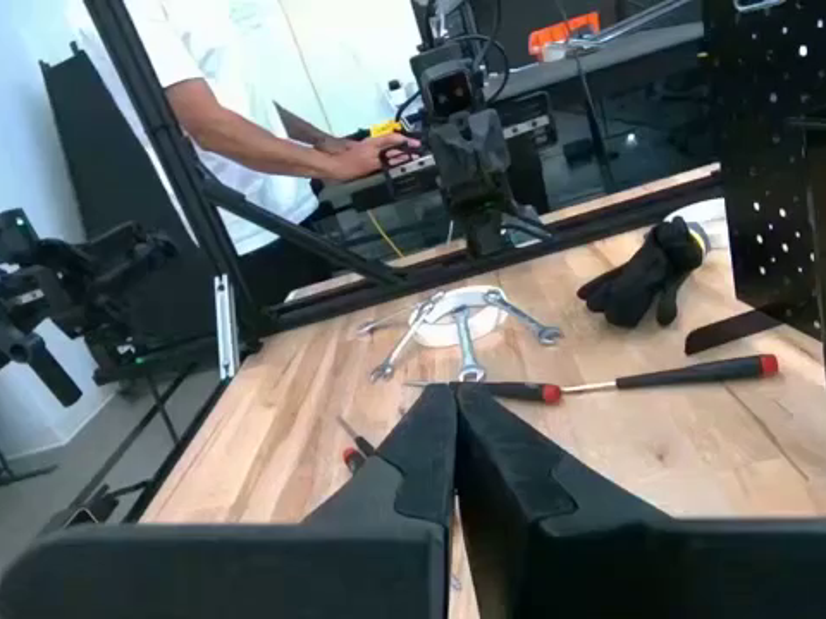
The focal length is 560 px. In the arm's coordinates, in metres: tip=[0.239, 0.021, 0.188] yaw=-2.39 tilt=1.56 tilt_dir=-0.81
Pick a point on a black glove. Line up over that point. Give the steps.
Black glove: pixel (622, 293)
Spot straight below the gripper: below the image
Error right in the image: about 0.139 m
Error up in the image: about 0.378 m
Image right, in the arm's axes = (cos(yaw), sin(yaw)) = (cos(-2.39), sin(-2.39)) = (-0.731, -0.683)
Image up, in the arm's axes = (-sin(yaw), cos(yaw)) = (0.683, -0.731)
Move = error right * image right + error up * image up = 0.139 * (-0.731, -0.683) + 0.378 * (0.683, -0.731) = (0.157, -0.371) m
Target = tip + move = (0.239, 0.021) + (0.157, -0.371) = (0.396, -0.350) m
Length of the move = sqrt(0.157^2 + (-0.371)^2) = 0.403 m
Lined up before the move (within 0.02 m)? 0.403 >= 0.02, so no
